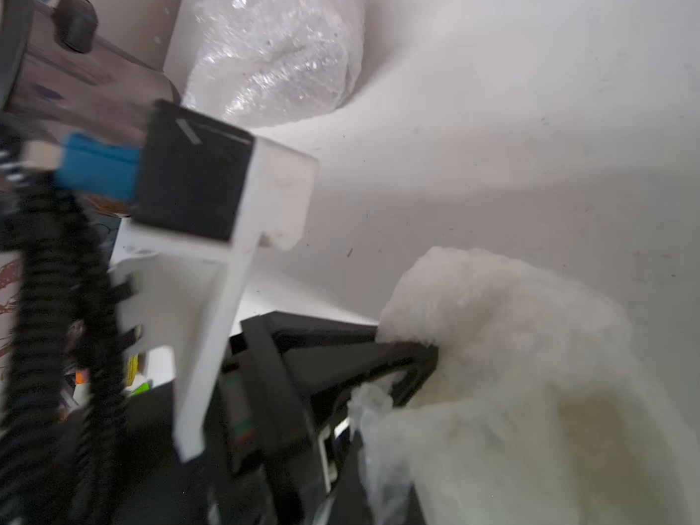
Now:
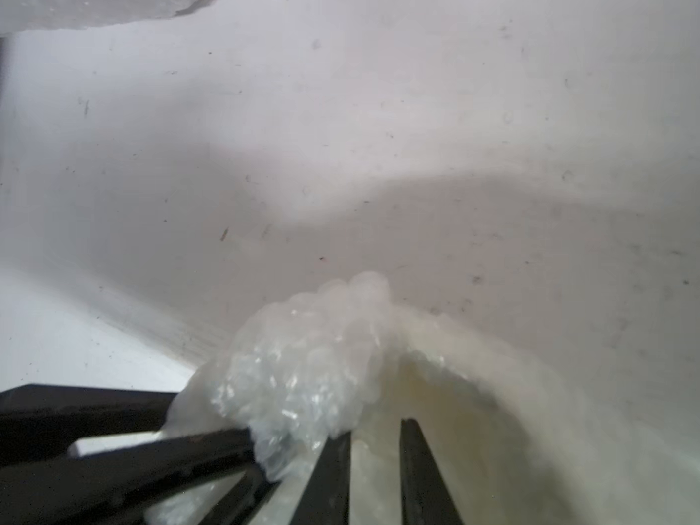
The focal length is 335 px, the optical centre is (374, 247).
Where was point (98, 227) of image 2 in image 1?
[261, 248]
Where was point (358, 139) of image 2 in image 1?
[444, 186]
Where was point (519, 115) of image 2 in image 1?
[550, 168]
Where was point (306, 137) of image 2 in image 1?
[409, 186]
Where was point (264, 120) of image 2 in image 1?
[381, 176]
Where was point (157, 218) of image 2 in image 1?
[303, 240]
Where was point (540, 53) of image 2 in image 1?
[562, 132]
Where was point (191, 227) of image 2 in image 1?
[328, 245]
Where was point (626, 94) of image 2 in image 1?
[618, 155]
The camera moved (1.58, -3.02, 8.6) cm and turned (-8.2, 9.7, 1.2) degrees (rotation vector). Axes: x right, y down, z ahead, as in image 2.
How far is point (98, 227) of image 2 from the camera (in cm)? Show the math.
Same point in image 1: (261, 248)
Lens distortion: small
Without the rotation = (261, 248) rotated by (8.2, -9.7, -1.2) degrees = (191, 201)
Disparity in x = 191 − 98 = 93 px
Pixels from centre = 191 − 374 = -183 px
Depth = (focal length × move right − pixels from centre × move ahead) / disparity = (335 × 1.58 − (-183) × 8.6) / 93 = (529.3 − (-1573.8)) / 93 = 2103.1 / 93 = 22.6 cm
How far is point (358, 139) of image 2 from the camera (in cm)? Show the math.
Same point in image 1: (444, 186)
Lens distortion: small, but non-square pixels can throw off triangulation
Estimated depth ≈ 15.5 cm
